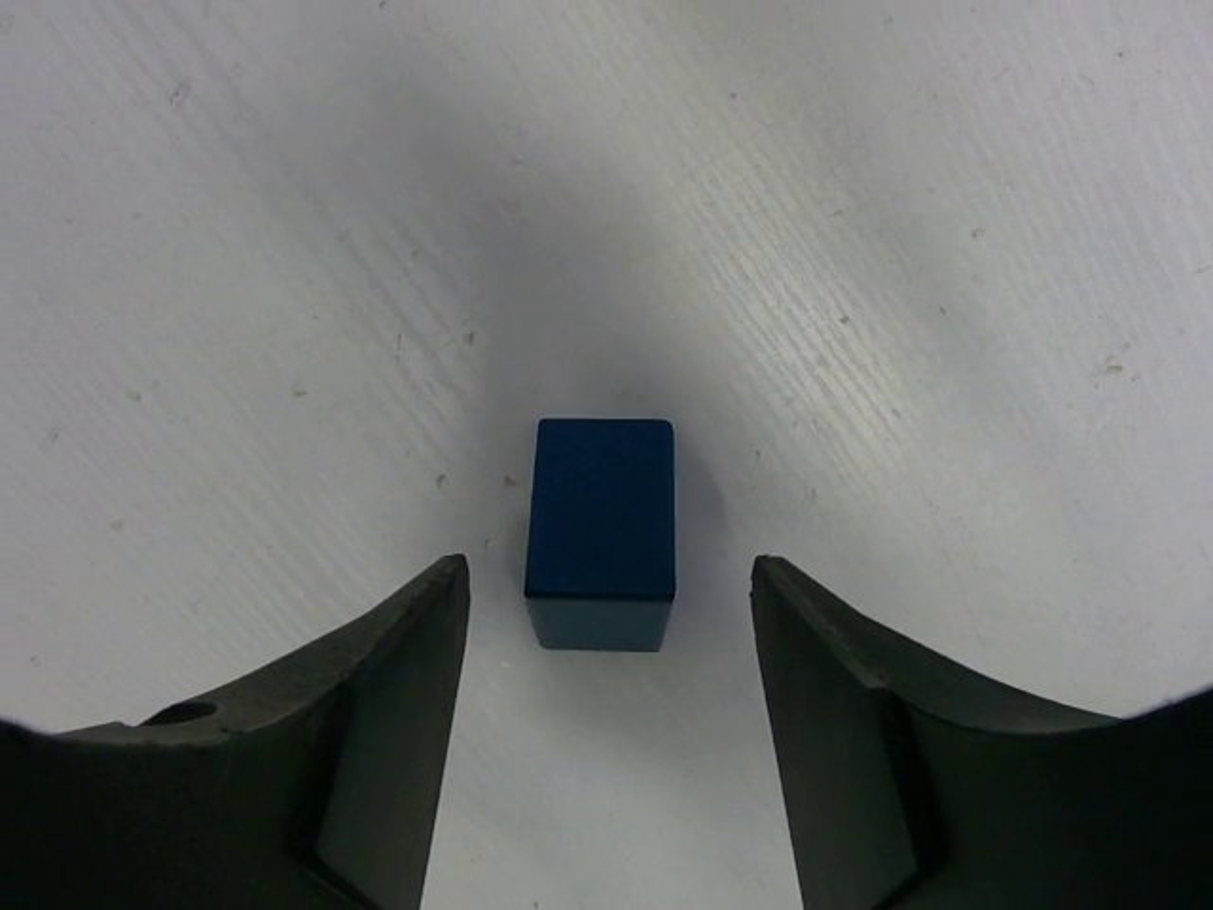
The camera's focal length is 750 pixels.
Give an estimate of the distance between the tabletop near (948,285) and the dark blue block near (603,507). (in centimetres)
7.9 cm

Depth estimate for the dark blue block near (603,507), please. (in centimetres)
14.4 cm

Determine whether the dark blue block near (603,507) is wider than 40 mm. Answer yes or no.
no

